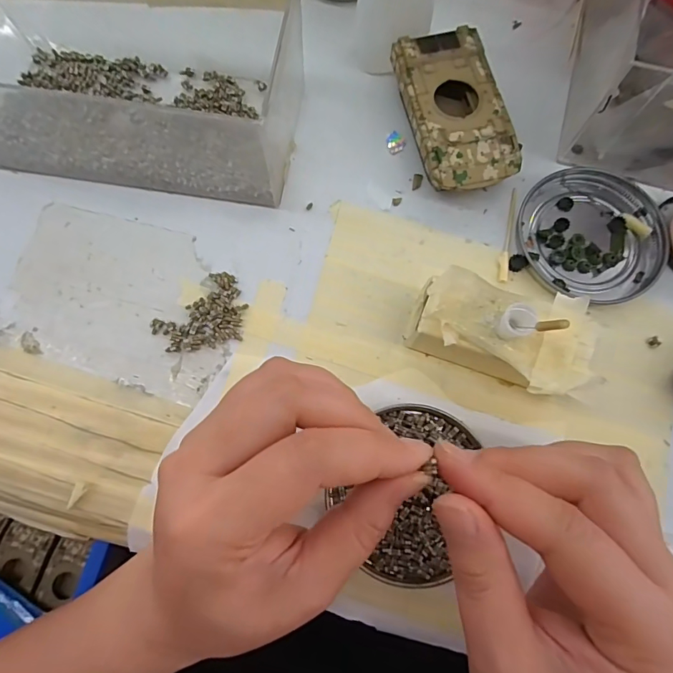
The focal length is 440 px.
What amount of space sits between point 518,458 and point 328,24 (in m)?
0.287

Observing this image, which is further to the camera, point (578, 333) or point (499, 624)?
point (578, 333)

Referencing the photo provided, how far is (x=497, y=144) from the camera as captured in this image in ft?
0.788

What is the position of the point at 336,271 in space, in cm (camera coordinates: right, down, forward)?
(0.0, -3.6, 24.7)

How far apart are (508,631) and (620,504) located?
0.174 ft

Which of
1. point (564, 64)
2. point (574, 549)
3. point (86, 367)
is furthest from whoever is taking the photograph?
point (564, 64)

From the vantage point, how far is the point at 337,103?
0.275 metres

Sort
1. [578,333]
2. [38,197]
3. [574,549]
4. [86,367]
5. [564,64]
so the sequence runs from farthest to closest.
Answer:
[564,64], [38,197], [86,367], [578,333], [574,549]

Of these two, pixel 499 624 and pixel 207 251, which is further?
pixel 207 251

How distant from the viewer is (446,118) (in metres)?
0.242

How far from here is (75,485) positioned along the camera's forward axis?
0.207 m

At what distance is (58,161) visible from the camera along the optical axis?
0.244 metres

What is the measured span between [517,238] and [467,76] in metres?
0.095

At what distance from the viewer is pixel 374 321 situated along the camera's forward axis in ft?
0.787

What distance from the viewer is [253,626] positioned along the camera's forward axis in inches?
5.69

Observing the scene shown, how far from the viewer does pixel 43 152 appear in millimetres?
247

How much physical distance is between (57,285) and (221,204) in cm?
10.0

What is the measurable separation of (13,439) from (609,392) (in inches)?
11.74

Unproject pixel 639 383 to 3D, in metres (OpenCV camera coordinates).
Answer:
(0.158, 0.024, 0.232)

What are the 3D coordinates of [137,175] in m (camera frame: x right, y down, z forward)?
(-0.109, -0.089, 0.245)

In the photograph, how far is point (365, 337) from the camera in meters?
0.237

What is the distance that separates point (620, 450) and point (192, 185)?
0.783 feet

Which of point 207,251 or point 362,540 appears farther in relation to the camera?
point 207,251
